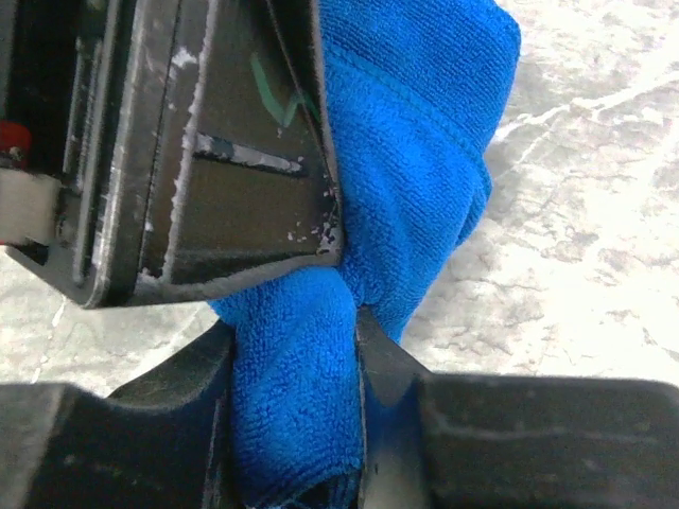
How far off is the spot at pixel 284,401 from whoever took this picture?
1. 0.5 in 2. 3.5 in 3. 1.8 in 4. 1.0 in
2
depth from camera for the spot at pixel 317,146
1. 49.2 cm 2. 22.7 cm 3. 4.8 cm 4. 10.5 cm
4
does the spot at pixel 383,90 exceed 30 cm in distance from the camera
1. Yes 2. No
2
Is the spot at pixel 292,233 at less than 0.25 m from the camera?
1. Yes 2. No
1
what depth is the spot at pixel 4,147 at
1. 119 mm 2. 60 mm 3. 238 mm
2
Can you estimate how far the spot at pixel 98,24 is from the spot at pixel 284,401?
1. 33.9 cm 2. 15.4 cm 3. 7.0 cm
3
